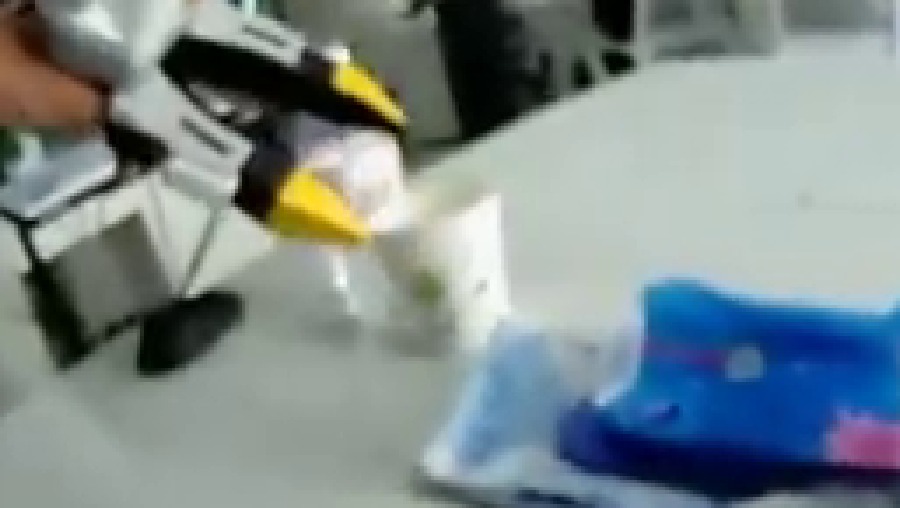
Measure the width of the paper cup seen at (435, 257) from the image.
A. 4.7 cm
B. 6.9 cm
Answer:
B. 6.9 cm
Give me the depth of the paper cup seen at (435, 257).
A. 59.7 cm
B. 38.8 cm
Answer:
B. 38.8 cm
